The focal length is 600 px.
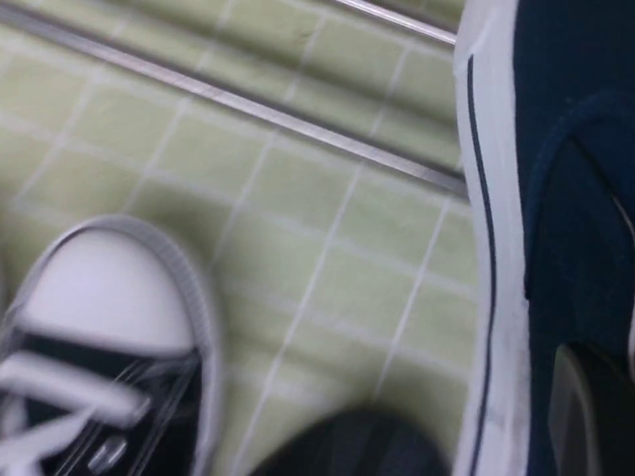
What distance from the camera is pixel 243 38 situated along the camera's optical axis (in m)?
0.291

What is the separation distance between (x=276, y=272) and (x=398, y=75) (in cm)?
10.9

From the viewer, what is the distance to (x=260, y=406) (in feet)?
0.832

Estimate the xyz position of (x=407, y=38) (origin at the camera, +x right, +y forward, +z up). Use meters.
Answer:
(0.043, 0.285, 0.095)

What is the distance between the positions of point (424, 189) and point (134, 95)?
0.142 metres

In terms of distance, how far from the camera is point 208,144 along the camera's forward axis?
0.919ft

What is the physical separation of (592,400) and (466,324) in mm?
170

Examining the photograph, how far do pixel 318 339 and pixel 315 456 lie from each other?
4.7 centimetres

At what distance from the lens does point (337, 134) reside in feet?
0.909

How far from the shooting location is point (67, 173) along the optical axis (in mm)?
282

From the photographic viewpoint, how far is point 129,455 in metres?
0.230

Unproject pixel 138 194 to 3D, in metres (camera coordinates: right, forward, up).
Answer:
(-0.080, 0.277, 0.020)

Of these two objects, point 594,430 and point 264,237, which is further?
point 264,237

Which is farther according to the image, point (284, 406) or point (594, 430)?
point (284, 406)

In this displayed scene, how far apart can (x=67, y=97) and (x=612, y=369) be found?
270 mm

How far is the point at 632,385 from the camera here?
0.091 meters

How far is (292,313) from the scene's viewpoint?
0.860 feet

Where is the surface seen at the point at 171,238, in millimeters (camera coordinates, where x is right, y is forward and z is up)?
(-62, 261, 0)

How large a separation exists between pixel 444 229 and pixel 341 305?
5.7 cm

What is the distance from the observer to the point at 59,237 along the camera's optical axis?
0.881ft
